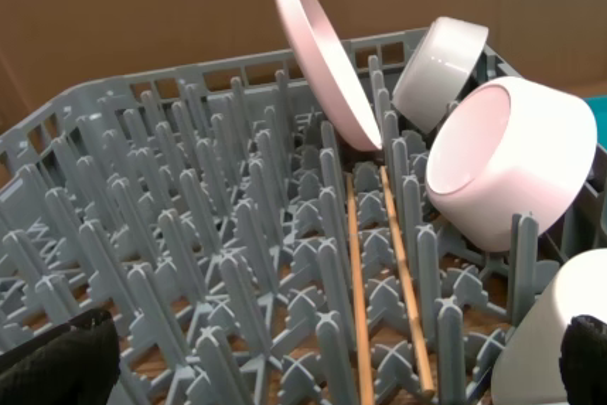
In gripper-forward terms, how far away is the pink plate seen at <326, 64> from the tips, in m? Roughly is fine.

0.27

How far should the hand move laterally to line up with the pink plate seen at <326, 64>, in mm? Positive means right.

-11

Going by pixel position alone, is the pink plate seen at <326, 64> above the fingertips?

yes

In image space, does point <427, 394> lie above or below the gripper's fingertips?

below

